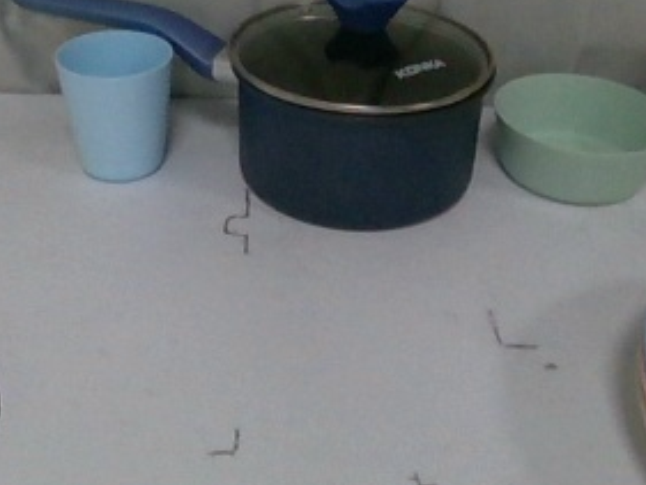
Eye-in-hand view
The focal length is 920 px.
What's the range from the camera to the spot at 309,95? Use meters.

0.529 m from the camera.

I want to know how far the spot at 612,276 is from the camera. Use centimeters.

Roughly 55.7 cm.

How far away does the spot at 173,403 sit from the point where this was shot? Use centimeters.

That's 45.3 cm.

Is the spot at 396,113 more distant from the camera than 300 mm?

Yes

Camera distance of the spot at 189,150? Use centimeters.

Around 64.8 cm.

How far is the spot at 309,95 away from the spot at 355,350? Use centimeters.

It's about 14.8 cm.

